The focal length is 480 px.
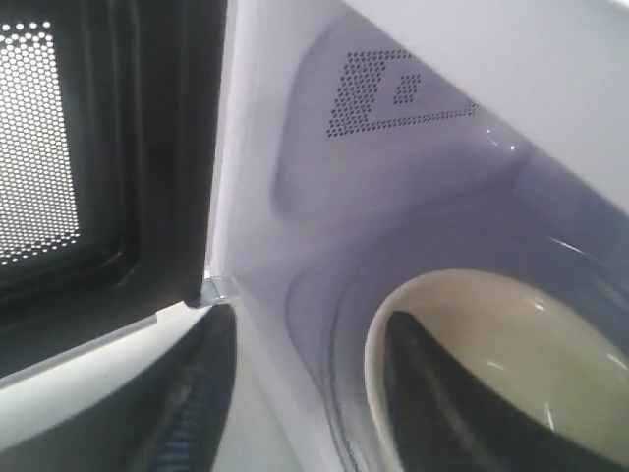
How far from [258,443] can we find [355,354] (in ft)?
0.281

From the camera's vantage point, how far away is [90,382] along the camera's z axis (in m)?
0.279

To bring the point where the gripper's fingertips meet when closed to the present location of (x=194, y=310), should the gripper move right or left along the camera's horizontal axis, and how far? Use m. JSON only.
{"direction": "left", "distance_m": 0.080}

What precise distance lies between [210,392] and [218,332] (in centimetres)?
1.2

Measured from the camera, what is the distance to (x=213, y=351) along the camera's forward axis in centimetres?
9.2

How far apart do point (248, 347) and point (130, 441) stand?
25.3 cm

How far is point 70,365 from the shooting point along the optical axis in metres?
0.284

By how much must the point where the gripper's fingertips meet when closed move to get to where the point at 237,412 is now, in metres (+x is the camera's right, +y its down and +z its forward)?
(-0.043, 0.080, 0.159)

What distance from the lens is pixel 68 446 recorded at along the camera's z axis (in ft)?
0.200

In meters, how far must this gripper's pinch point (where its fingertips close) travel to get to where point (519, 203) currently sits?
0.432

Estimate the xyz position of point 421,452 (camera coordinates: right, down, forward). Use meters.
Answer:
(0.019, 0.043, 0.088)

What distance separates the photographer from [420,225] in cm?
43.9

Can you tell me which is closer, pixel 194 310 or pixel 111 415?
pixel 111 415

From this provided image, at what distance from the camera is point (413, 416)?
0.094 m

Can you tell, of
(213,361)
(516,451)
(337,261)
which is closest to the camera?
(516,451)

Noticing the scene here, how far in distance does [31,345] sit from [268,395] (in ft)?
0.456

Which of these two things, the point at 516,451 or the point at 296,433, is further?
the point at 296,433

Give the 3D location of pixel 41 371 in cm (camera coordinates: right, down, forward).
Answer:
(-15.5, 8.8, 27.9)

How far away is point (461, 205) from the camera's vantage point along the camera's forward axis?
0.473 m

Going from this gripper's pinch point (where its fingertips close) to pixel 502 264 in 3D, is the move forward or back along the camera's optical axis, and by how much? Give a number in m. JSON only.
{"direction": "forward", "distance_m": 0.301}

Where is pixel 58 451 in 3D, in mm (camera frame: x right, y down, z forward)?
(-31, 29, 60)

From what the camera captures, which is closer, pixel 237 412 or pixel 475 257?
pixel 237 412

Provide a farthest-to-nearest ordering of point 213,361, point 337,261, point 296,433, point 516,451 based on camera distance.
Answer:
point 337,261, point 296,433, point 213,361, point 516,451

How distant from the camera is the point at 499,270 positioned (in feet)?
1.359

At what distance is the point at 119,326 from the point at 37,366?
0.048 meters

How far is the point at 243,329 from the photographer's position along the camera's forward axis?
1.048 feet

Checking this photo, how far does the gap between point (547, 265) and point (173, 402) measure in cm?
42.3
